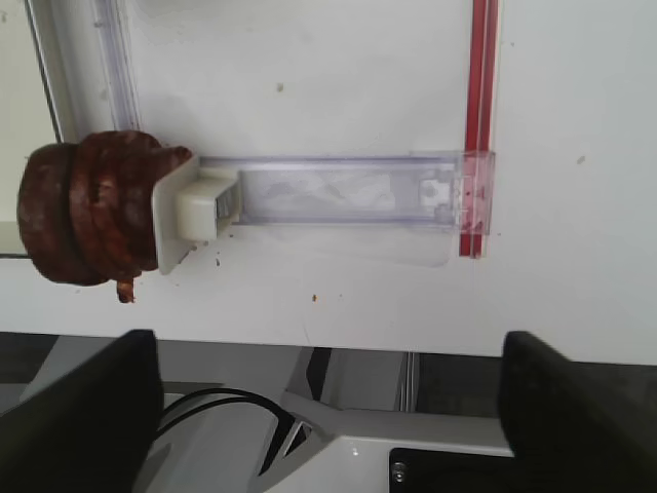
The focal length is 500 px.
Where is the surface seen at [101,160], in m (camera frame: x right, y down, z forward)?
(-0.089, -0.027, 0.194)

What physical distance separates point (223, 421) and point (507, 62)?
412 mm

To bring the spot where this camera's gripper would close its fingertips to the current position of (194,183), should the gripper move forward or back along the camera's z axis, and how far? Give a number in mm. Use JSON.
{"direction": "forward", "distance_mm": 103}

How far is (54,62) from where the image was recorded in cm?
22.2

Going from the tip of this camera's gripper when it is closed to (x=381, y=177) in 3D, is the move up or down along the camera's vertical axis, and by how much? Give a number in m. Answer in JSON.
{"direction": "up", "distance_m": 0.058}

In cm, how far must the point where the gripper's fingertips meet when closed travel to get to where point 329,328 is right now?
15.1

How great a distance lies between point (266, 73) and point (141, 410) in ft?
0.533

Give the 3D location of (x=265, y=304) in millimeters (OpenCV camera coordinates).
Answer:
(-36, 40, 269)

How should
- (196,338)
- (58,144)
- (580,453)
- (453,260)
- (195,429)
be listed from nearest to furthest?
(580,453) → (58,144) → (453,260) → (196,338) → (195,429)

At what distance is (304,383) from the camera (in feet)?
1.790

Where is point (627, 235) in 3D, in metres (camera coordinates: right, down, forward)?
(0.134, 0.002, 0.229)

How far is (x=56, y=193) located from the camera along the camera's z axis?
0.186 metres

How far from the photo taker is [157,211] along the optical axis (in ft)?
0.620

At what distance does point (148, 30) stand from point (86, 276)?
0.366 ft

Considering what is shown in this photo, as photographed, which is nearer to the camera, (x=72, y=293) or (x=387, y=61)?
(x=387, y=61)

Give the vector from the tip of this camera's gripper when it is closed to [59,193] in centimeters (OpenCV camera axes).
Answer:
(-10.0, -4.7, 6.7)

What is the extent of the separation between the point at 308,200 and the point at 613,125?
137 millimetres

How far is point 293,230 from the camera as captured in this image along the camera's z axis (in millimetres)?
251

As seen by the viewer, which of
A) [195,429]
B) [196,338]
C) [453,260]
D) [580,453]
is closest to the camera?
[580,453]

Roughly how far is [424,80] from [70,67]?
16.3 cm

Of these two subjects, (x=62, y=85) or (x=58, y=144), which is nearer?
(x=58, y=144)

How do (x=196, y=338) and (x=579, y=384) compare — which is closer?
(x=579, y=384)

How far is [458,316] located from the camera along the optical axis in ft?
0.839

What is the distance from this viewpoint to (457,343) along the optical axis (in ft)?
0.857

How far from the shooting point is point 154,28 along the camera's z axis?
22.5cm

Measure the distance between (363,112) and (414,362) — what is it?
26.90 inches

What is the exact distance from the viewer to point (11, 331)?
0.983ft
